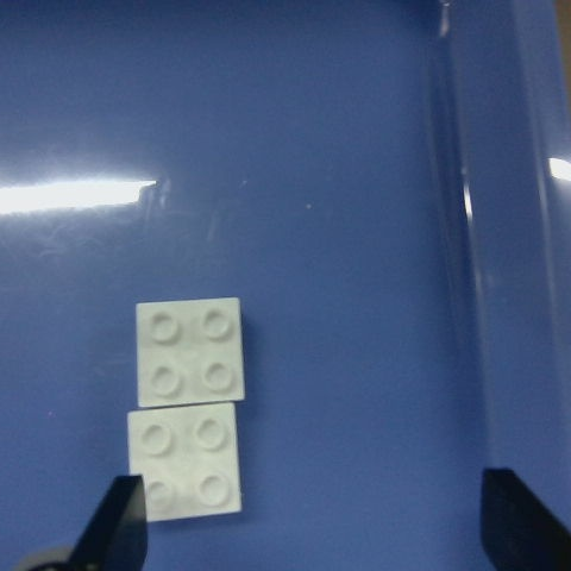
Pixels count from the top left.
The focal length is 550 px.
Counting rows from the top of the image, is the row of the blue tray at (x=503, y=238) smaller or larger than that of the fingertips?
The row number is smaller for the blue tray at (x=503, y=238).
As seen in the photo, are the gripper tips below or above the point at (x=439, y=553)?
In the photo, the gripper tips are above the point at (x=439, y=553).
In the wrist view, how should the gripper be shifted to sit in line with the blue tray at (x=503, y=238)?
The offset is 6.9 centimeters to the right and 7.0 centimeters up.
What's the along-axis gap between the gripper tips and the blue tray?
Approx. 3.9 centimeters.
